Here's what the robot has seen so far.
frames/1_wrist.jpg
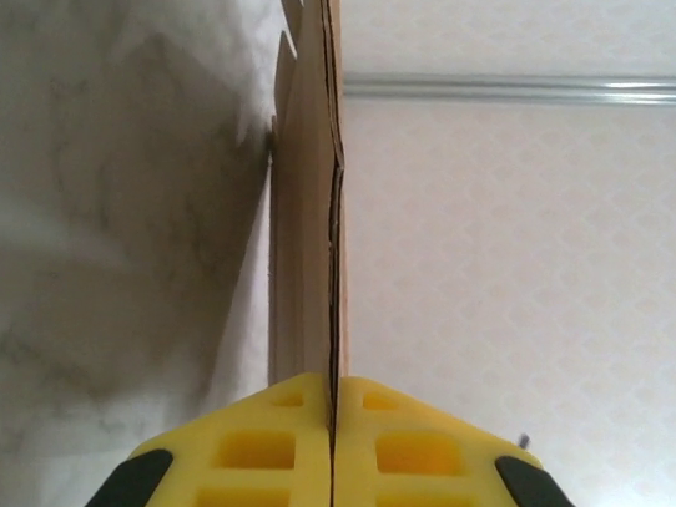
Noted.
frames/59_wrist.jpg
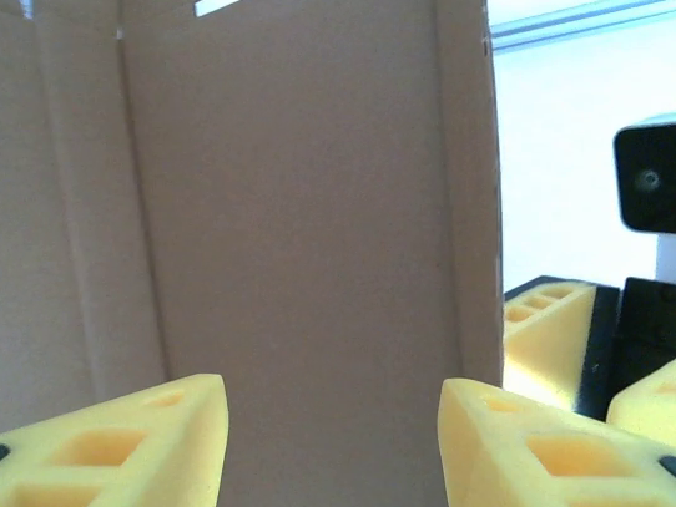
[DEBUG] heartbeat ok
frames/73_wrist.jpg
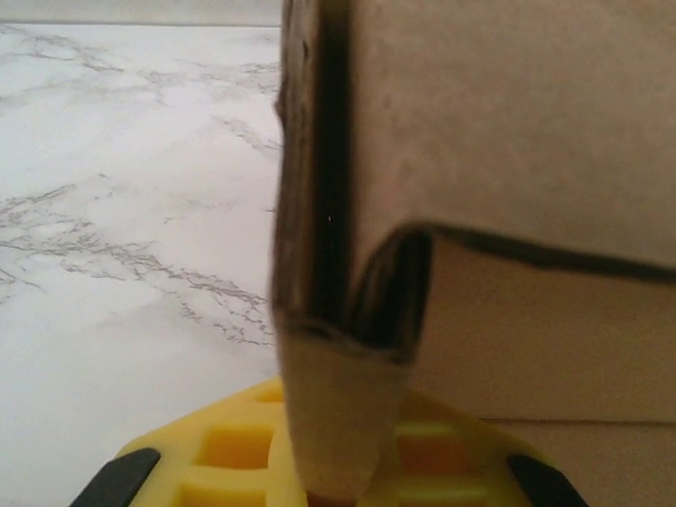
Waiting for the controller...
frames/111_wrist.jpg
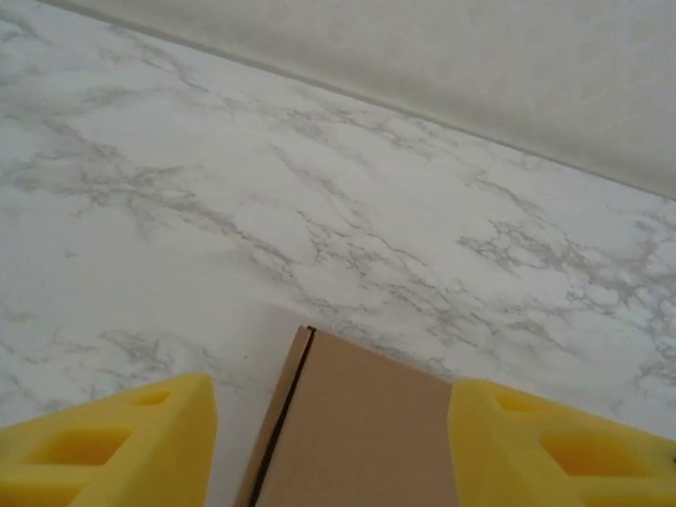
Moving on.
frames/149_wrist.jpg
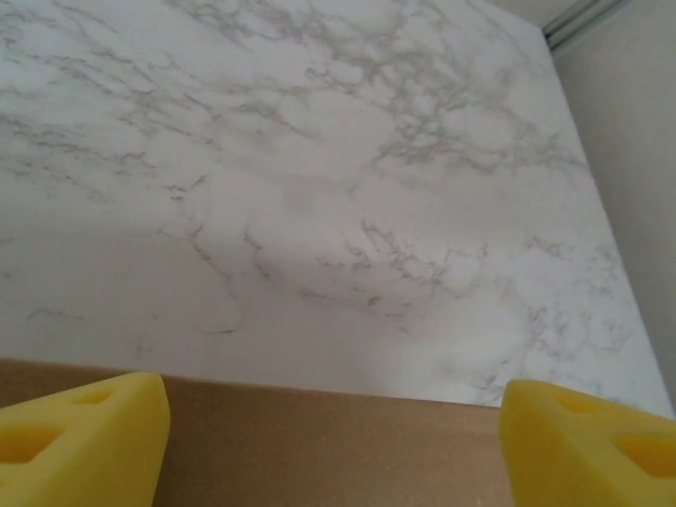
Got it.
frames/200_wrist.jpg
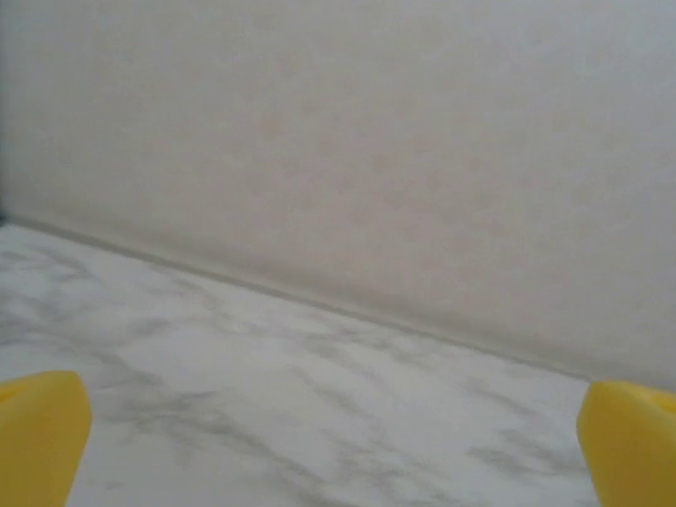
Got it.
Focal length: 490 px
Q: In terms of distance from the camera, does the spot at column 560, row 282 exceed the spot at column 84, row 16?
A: yes
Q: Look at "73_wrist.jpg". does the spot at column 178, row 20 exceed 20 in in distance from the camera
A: no
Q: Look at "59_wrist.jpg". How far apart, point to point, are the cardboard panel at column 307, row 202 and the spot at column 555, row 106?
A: about 26.0 in
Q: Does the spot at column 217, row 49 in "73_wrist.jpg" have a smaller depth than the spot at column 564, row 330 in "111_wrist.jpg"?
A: yes
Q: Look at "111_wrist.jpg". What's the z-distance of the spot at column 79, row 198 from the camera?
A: about 14.4 in
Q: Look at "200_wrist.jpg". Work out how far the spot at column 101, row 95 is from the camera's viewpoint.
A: about 20.5 in
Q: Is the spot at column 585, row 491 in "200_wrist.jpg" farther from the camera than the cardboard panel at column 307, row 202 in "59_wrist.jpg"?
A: yes
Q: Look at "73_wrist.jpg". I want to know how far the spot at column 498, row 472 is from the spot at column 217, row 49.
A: about 13.4 in
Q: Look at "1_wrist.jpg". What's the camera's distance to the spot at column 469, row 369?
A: about 30.2 in
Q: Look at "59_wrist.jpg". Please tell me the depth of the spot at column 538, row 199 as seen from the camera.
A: about 28.1 in
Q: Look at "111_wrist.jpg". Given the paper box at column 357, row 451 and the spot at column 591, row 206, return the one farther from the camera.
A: the spot at column 591, row 206
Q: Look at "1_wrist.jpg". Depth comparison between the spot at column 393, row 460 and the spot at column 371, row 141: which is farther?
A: the spot at column 371, row 141
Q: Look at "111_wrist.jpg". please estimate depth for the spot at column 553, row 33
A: about 19.5 in
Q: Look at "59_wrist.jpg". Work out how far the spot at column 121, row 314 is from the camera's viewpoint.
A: about 9.0 in
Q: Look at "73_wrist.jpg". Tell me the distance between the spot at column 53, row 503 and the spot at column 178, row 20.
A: about 13.9 in
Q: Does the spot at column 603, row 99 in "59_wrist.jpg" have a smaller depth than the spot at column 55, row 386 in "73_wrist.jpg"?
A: no
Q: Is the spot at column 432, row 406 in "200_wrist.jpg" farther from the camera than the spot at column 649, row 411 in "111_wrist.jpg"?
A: yes
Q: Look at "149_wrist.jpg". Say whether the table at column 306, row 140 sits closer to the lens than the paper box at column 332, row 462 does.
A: no
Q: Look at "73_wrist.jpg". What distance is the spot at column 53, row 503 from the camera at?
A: about 6.3 in
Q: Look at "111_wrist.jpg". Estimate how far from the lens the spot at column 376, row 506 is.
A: about 11.9 in
